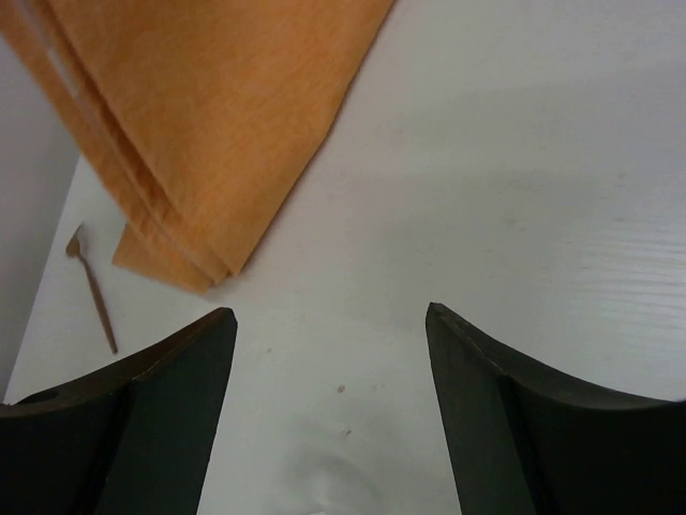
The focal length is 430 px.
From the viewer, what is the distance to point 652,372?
174mm

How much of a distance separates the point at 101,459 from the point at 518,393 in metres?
0.071

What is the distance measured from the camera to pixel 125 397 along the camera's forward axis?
0.253ft

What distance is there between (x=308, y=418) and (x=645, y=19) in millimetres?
292

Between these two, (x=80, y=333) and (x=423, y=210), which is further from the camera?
(x=80, y=333)

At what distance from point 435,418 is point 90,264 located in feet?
1.512

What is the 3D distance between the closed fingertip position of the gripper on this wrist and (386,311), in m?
0.115

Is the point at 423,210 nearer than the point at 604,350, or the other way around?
the point at 604,350

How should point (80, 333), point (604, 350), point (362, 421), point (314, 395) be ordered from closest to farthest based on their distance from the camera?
point (604, 350) < point (362, 421) < point (314, 395) < point (80, 333)

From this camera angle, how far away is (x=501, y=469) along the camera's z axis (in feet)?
0.262

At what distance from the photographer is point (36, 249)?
25.01 inches

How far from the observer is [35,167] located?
0.622 m

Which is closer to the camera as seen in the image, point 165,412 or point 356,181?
point 165,412

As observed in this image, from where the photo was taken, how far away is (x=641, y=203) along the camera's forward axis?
0.187 meters

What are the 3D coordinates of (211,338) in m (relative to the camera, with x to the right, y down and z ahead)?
(-0.039, 0.023, 0.123)

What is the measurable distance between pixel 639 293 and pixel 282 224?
234 millimetres

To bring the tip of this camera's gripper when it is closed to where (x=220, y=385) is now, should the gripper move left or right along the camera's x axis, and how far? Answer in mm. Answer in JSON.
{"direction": "left", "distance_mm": 34}

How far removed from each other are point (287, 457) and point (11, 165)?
23.80 inches

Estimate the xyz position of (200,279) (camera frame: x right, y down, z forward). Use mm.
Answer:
(-119, 16, 351)

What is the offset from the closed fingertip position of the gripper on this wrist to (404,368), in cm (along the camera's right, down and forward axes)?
(3.9, 4.3, 9.5)

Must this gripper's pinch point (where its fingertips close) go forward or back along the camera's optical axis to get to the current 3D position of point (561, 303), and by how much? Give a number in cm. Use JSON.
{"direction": "forward", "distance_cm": 4.9}

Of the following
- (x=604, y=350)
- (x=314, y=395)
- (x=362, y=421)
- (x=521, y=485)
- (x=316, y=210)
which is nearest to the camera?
(x=521, y=485)

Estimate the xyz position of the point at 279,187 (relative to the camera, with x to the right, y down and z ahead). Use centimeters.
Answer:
(-5.0, -5.6, 32.2)

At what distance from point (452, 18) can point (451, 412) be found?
259mm

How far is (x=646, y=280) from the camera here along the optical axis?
0.595 ft

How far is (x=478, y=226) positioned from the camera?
23.1cm

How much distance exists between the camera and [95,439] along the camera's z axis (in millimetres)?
67
